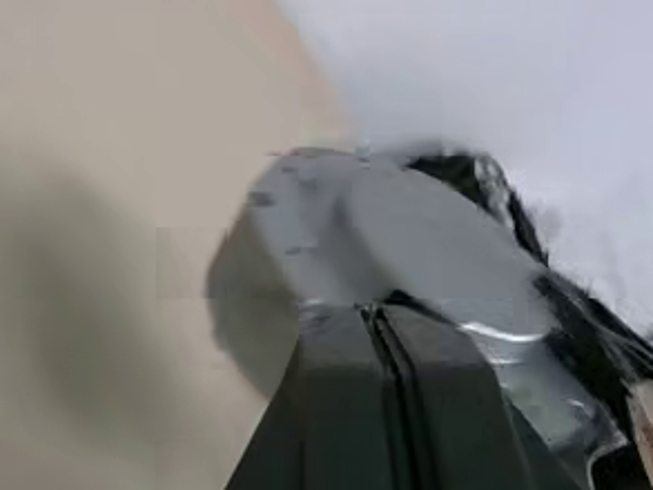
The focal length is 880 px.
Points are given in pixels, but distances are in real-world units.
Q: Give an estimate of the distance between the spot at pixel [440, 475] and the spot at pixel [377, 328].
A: Measured point to point, the spot at pixel [440, 475] and the spot at pixel [377, 328] are 2.5 centimeters apart.
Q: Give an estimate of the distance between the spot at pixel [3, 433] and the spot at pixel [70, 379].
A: Measured point to point, the spot at pixel [3, 433] and the spot at pixel [70, 379] are 3.5 centimeters apart.
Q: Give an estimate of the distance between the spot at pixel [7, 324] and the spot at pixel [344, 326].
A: Measured point to point, the spot at pixel [7, 324] and the spot at pixel [344, 326] are 14.9 centimeters apart.
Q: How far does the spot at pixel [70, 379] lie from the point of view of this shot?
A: The distance between the lens and the spot at pixel [70, 379] is 22.6 centimeters.
